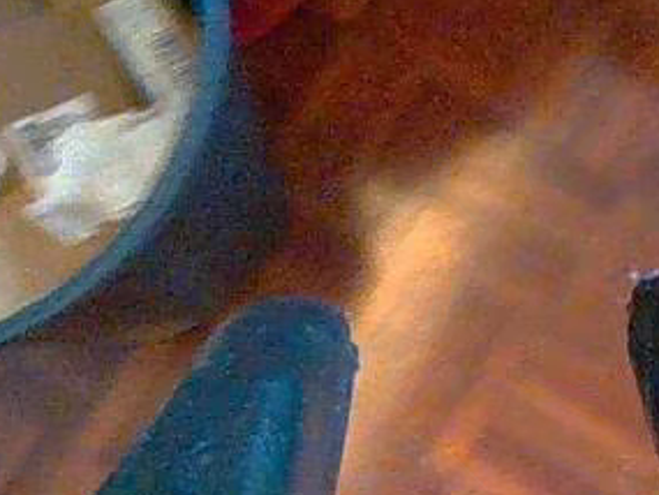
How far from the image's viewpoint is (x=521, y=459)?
2.037ft

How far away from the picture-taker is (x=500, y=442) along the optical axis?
0.626m

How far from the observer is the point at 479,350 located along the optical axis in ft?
2.104

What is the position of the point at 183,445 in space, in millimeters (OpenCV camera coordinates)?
(-10, 14, 70)

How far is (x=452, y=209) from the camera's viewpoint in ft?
2.178

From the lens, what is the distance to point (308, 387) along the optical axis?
0.077 metres

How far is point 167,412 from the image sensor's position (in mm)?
75

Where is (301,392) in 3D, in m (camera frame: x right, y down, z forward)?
(-0.002, 0.012, 0.076)

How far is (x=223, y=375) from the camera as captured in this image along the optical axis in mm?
79

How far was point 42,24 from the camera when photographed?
1.759 feet

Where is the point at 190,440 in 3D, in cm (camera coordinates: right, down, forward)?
(-1.0, 1.4, 7.1)

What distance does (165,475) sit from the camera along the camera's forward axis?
6.8cm
